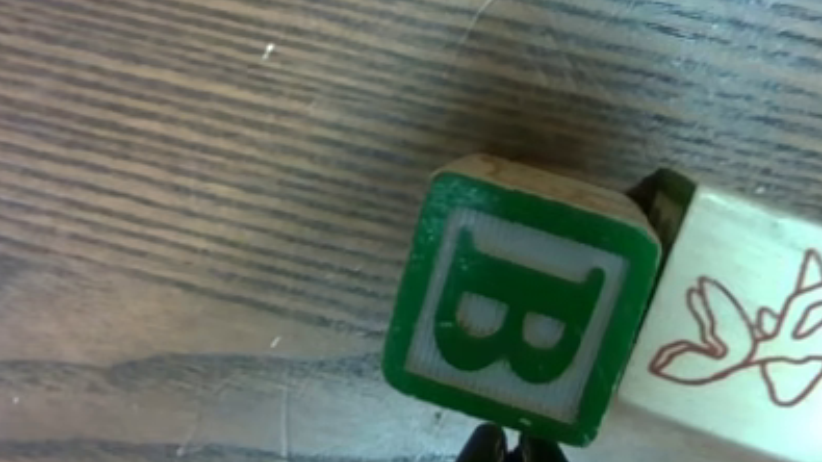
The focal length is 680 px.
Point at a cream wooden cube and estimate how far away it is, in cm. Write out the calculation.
Location: (785, 309)
Endpoints: (718, 436), (795, 219)
Size in the image = sqrt((795 - 718)^2 + (436 - 219)^2) = 230 px
Actual size ≈ 2.9 cm
Distance = focal length * actual size / size in the image = 680 * 2.9 / 230 = 8.6 cm
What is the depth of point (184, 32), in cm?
11.3
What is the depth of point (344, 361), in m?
0.12
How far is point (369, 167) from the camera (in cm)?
11.4
